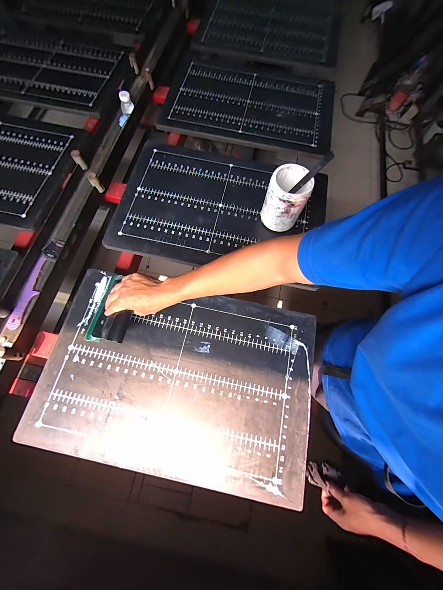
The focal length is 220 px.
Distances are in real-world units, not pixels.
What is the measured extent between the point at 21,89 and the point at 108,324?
100.5cm

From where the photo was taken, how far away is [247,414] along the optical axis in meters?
0.484

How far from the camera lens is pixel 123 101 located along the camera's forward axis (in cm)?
72.3

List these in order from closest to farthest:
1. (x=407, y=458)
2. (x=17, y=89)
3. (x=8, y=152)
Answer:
1. (x=407, y=458)
2. (x=8, y=152)
3. (x=17, y=89)

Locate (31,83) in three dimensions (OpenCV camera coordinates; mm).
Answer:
(-699, -779, 811)

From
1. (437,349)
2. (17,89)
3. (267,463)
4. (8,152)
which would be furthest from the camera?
(17,89)

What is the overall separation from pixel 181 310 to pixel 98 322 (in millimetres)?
187

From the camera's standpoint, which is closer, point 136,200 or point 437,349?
point 437,349

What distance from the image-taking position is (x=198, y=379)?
1.644 ft

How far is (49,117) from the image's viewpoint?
2.638 ft

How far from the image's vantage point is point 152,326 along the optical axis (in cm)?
53.5

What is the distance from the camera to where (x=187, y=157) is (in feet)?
2.337

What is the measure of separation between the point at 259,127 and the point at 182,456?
3.283 ft

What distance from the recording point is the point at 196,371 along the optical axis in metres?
0.508

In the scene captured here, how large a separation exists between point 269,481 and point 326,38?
159.7cm

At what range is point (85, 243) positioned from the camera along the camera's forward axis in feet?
5.161

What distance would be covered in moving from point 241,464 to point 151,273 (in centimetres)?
59.0

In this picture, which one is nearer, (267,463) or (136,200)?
(267,463)

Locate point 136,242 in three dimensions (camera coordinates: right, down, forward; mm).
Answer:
(-233, -145, 604)

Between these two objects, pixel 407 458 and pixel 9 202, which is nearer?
pixel 407 458

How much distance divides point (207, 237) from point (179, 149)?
0.342 m

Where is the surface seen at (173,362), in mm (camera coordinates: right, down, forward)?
(-111, 158, 511)

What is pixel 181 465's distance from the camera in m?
0.449
